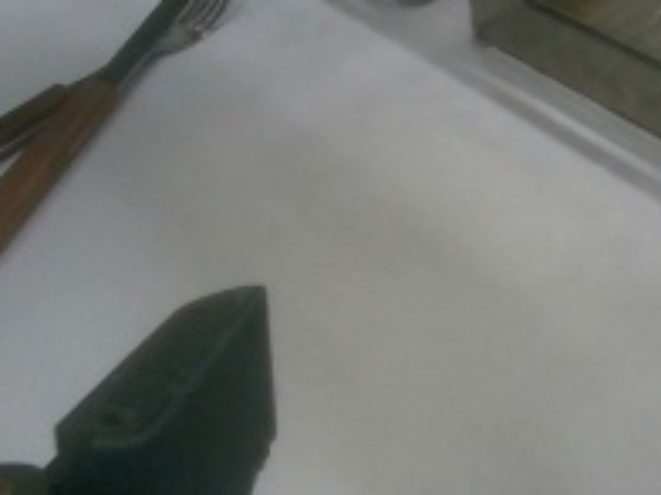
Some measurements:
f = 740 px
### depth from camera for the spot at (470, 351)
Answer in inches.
8.4 in

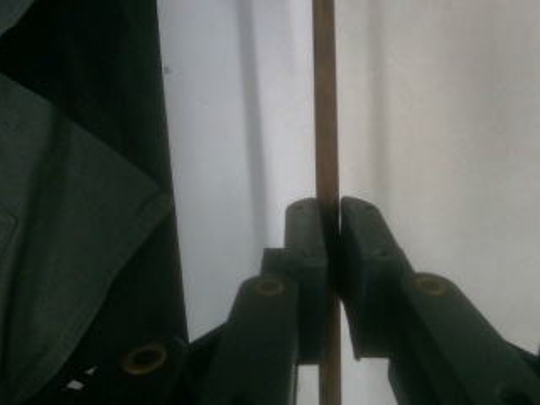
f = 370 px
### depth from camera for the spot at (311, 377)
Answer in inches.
6.7 in

